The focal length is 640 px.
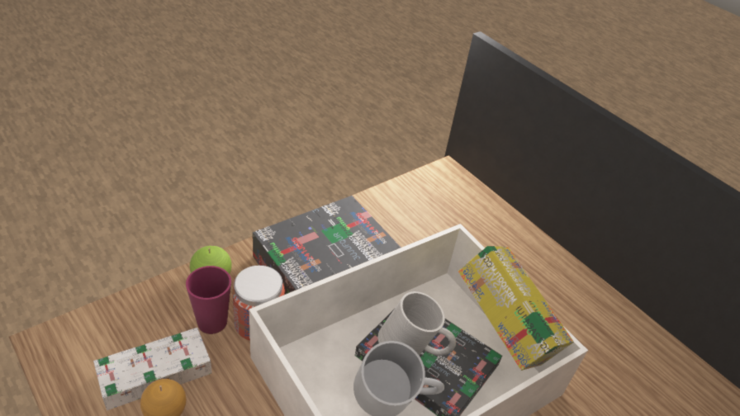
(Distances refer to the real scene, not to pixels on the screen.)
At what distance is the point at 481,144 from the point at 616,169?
32.4 centimetres

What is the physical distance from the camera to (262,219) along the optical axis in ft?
8.154

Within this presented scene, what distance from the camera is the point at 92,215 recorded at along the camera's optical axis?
240.6cm

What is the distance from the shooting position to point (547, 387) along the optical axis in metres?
0.938

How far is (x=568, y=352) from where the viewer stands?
3.156 ft

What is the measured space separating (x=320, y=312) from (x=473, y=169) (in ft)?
1.812

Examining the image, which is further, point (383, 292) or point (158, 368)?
point (383, 292)

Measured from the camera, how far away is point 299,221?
115.2 centimetres

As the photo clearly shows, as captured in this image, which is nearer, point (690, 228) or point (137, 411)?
point (137, 411)

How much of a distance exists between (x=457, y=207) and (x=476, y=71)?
0.922ft

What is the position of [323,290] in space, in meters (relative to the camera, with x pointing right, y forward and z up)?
(-0.072, 0.987, -0.127)

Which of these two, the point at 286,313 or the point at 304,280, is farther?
the point at 304,280

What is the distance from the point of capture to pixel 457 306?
1.124m

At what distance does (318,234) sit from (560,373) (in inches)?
18.32

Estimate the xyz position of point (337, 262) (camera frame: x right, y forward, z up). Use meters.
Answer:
(-0.056, 1.089, -0.092)

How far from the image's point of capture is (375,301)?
1.099 metres

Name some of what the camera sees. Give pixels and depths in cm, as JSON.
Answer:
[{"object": "cup", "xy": [212, 308], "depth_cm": 97.5}, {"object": "box", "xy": [151, 366], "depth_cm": 93.5}, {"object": "mug", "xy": [391, 379], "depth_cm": 96.1}]

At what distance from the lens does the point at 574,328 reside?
111.9 cm
